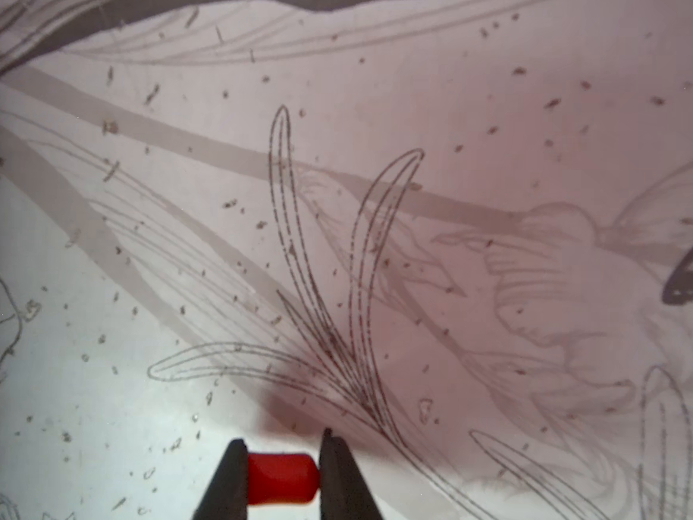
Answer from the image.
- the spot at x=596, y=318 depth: 10.0 cm.
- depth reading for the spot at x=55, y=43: 8.0 cm.
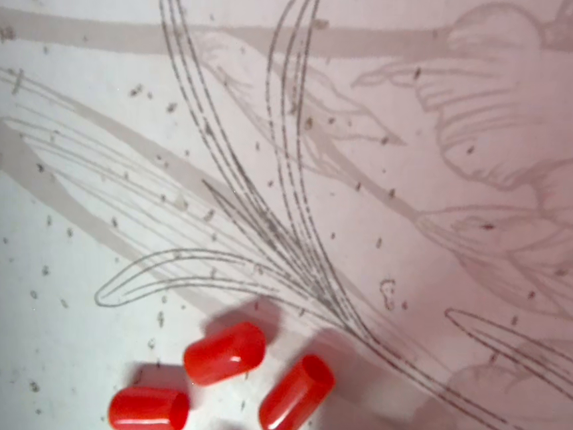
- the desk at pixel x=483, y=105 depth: 7.8 cm.
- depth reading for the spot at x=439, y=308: 8.8 cm.
